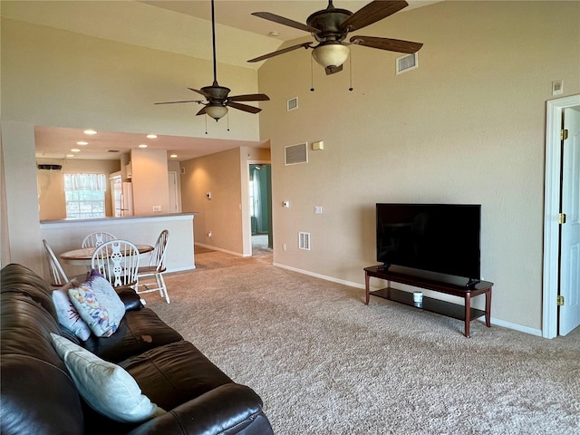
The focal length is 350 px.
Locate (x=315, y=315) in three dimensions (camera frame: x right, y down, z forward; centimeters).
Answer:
(30, 113, 407)

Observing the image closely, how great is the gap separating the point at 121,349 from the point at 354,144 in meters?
3.92

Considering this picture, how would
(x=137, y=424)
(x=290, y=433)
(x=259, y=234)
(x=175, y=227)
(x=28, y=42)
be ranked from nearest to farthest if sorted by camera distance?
(x=137, y=424) → (x=290, y=433) → (x=28, y=42) → (x=175, y=227) → (x=259, y=234)

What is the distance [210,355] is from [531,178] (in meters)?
3.36

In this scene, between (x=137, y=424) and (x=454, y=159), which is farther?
(x=454, y=159)

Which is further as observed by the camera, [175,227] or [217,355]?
[175,227]

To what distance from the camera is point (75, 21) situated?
4.96 metres

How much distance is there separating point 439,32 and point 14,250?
6.14 metres

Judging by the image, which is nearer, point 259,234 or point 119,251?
point 119,251

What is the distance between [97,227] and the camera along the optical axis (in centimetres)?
590

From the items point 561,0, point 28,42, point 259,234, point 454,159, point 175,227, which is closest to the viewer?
point 561,0

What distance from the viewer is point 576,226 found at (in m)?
3.43

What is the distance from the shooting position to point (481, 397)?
94.7 inches

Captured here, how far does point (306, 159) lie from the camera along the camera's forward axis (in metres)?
5.91

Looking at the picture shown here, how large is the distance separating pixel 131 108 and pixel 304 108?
2764 mm

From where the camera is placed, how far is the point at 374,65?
467cm

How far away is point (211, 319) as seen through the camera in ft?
13.1

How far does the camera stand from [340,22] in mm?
2334

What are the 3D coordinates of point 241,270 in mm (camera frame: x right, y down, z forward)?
(-888, 971, 6496)

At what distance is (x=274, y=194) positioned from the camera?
6.75 metres

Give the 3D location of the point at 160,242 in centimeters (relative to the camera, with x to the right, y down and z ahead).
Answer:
(-174, 34, 478)

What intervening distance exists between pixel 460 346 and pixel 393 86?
3091 millimetres

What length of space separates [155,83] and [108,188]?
618 centimetres
